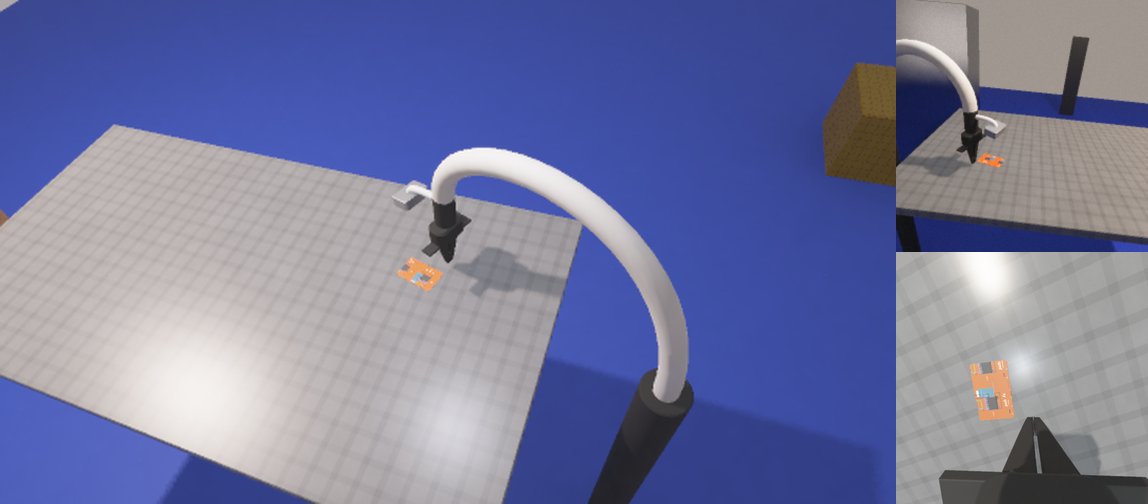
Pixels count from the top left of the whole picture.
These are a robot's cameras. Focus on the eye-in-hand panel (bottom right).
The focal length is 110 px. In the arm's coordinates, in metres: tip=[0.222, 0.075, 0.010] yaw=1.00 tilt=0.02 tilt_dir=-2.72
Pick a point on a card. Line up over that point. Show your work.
Card: pixel (992, 390)
Where the gripper would land: (1032, 414)
Offset right in the image: about -0.059 m
Offset up in the image: about 0.036 m
Image right, in the arm's axes = (cos(yaw), sin(yaw)) = (cos(1.00), sin(1.00)) = (0.540, 0.841)
Image up, in the arm's axes = (-sin(yaw), cos(yaw)) = (-0.841, 0.540)
Move = offset right * image right + offset up * image up = -0.059 * (0.540, 0.841) + 0.036 * (-0.841, 0.540) = (-0.062, -0.030) m
Goal = tip + move = (0.222, 0.075) + (-0.062, -0.030) = (0.160, 0.045) m
Length of the move = sqrt((-0.062)^2 + (-0.030)^2) = 0.069 m
Lined up to begin with (within 0.02 m)? 0.069 >= 0.02, so no
